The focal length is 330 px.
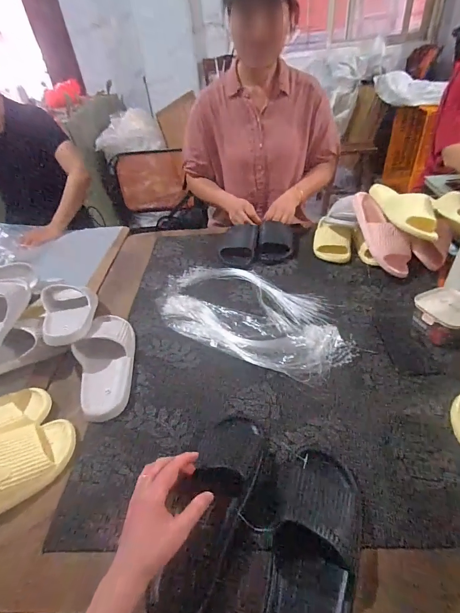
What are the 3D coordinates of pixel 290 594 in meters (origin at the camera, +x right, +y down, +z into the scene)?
(0.071, 0.338, 0.391)

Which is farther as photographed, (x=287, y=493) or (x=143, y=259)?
(x=143, y=259)

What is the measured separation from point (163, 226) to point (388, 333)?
1.097 meters

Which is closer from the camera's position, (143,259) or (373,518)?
(373,518)

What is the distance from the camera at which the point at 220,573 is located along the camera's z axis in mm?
408

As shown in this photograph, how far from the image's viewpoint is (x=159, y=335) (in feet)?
2.496

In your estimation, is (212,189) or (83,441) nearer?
(83,441)

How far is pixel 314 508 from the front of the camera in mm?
447

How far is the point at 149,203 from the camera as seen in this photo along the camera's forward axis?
238.5cm

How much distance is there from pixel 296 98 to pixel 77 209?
852 millimetres

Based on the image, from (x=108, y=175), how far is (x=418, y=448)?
257.3 cm

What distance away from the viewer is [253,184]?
1.088m

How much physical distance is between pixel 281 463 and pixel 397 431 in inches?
8.22

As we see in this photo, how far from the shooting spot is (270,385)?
0.643 metres

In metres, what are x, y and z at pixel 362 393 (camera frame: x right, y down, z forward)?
(0.243, 0.160, 0.611)

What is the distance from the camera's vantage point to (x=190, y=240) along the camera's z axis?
3.340 feet

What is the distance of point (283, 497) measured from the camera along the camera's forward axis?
46.0 cm

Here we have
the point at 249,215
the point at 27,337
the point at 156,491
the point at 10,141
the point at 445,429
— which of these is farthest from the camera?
the point at 10,141

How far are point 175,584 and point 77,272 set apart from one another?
3.701 ft

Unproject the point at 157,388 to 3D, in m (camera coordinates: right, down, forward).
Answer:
(-0.141, 0.161, 0.651)

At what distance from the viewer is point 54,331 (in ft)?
2.133

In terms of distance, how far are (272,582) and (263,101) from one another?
3.694 ft

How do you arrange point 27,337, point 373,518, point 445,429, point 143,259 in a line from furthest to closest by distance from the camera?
point 143,259
point 27,337
point 445,429
point 373,518
